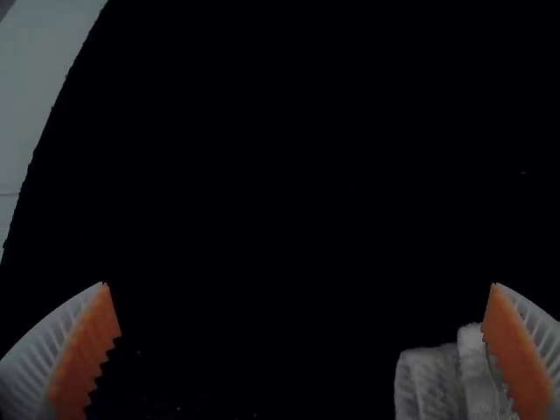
What's the distance between the surface at [3, 142] and the surface at [12, 155] in mm? Reply in plain English.
Answer:
That's roughly 25 millimeters.
When you look at this picture and think about how far things are from the camera, which would you say is nearer, the surface at [104, 281] or the surface at [41, 43]? Reply in plain English.
Answer:
The surface at [104, 281] is the nearer one.
How much is the distance from the surface at [14, 112] to the surface at [13, 70] in mm? Reply in plain English.
Answer:
Roughly 73 millimeters in a straight line.
What's the z-distance of the surface at [14, 112] from the camera in mm? Reply in plain English.
Answer:
341 millimeters.
How much depth separates the surface at [12, 155] from the surface at [13, 70] in mm? Reply in plain English.
Answer:
Close to 59 millimeters.
camera to the surface at [5, 158] distance pls
Answer in mm. Reply in plain English.
Answer:
Approximately 315 millimeters.
distance the surface at [104, 281] and the surface at [41, 43]
Answer in mm. Reply in plain English.
Answer:
It's about 304 millimeters.
